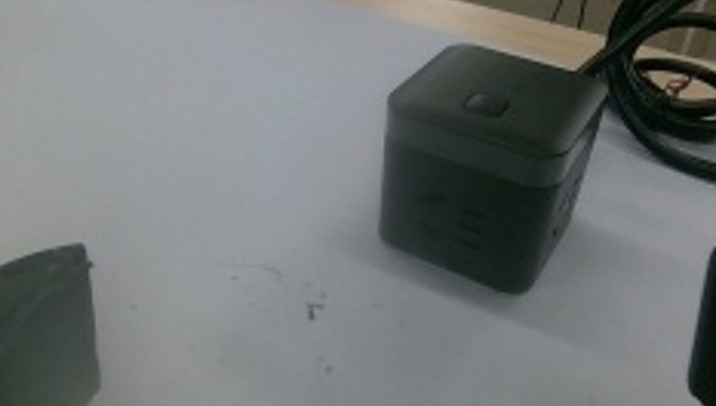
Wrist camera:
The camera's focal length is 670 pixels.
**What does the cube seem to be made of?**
It seems to be made of plastic.

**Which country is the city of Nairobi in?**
Nairobi is in Kenya.

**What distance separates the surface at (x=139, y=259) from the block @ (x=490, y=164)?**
0.13 m.

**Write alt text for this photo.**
A dark cube-shaped power strip sits on a pale tabletop near a coiled cable.

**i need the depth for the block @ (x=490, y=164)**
0.20 m.

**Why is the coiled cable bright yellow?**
It's actually black.

